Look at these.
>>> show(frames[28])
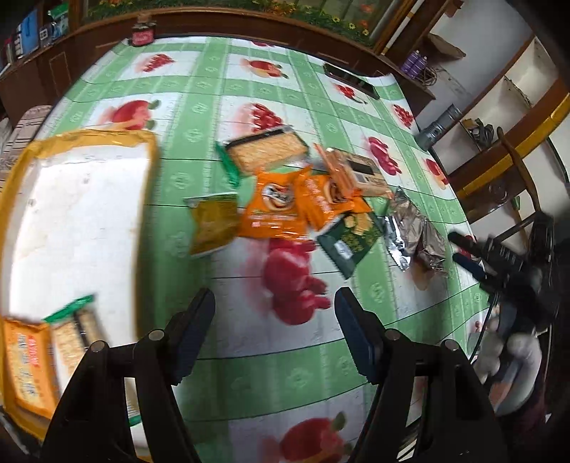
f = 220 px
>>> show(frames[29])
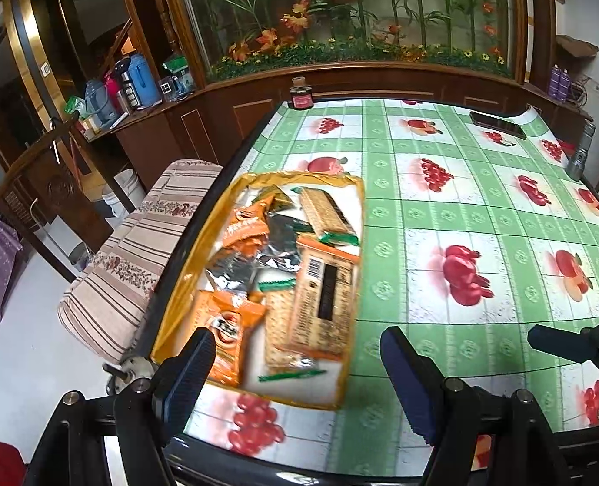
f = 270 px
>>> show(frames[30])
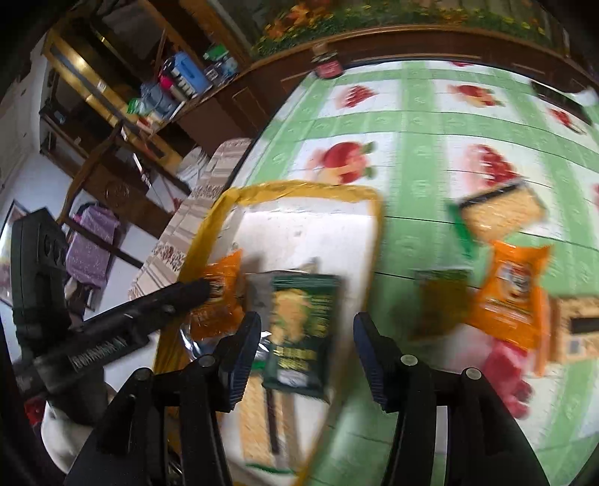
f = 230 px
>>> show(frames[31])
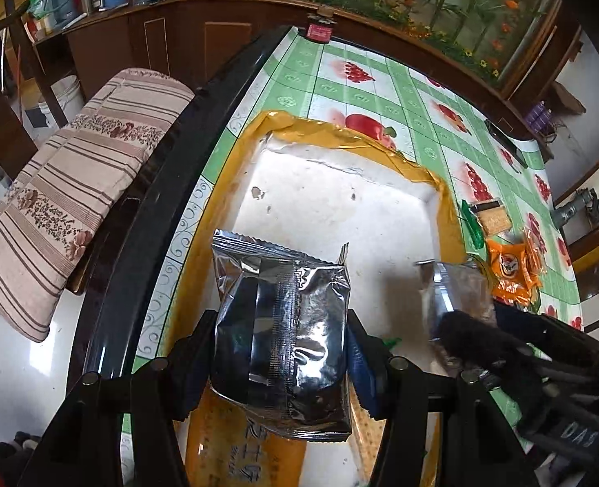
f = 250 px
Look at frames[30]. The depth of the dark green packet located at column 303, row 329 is 16.0 centimetres.
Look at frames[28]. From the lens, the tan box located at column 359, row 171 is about 22.9 centimetres away.
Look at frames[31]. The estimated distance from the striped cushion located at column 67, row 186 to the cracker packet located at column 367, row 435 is 59.5 centimetres.
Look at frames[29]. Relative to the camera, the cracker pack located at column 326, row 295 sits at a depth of 24.2 centimetres.
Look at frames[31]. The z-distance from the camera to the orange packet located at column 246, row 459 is 9.9 centimetres.
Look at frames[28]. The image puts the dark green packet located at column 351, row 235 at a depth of 22.5 centimetres.
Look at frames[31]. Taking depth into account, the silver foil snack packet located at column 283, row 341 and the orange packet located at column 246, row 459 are 8.5 centimetres apart.
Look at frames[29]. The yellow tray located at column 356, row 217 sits 35.3 centimetres from the camera.
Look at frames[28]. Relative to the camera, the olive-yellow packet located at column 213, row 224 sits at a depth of 16.7 centimetres.
